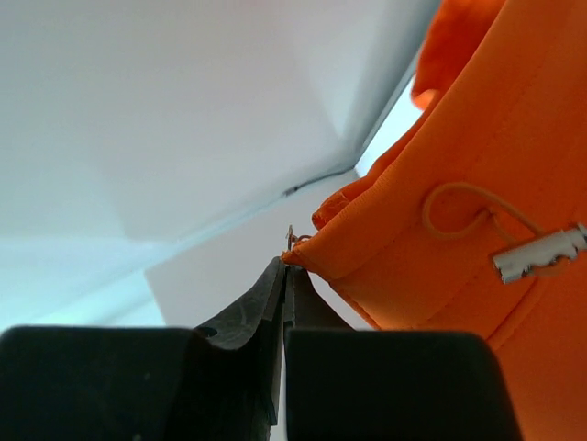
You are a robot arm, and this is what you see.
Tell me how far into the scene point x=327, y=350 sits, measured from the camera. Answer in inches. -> About 1.3 in.
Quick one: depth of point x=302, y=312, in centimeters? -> The camera is 8.6 cm from point x=302, y=312.
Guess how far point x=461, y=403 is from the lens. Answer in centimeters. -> 3.0 cm, roughly.
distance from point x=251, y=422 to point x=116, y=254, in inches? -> They're about 27.2 in apart.
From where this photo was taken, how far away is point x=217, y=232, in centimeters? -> Approximately 84.7 cm.
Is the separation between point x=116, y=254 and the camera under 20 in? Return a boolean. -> False
